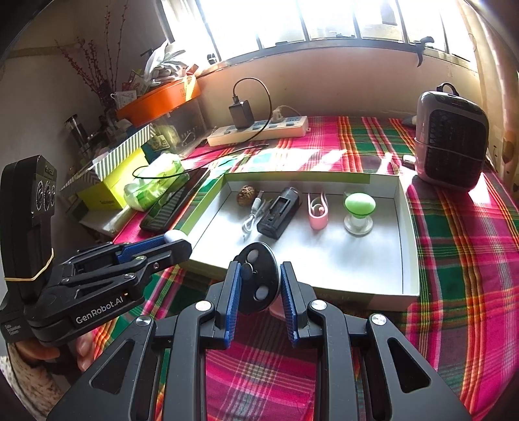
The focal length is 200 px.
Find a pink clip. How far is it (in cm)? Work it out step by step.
Pixel: (318, 208)
Edges: (308, 211), (328, 211)
Apparent size = 328 - 308 = 20 px
Physical size ≈ 2.2 cm
Distance from the camera = focal length * physical size / apparent size = 200 * 2.2 / 20 = 22.0 cm
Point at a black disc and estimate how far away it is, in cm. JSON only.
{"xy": [260, 271], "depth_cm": 11.7}
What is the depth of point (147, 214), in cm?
32.6
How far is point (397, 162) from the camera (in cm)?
26.2
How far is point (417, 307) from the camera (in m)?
0.120
